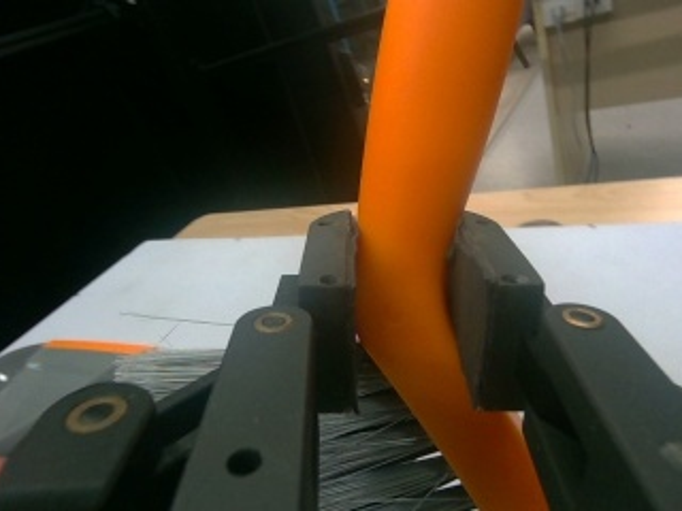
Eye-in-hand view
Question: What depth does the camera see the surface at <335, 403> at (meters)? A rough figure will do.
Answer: It's about 0.08 m away.

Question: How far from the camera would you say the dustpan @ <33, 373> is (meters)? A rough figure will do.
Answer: That's 0.48 m.

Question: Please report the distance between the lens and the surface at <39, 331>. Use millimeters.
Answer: Depth: 562 mm.

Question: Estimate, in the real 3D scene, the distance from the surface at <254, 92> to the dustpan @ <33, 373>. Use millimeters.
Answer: Roughly 1195 mm.

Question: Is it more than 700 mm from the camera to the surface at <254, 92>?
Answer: Yes.

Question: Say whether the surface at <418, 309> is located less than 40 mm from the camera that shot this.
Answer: No.

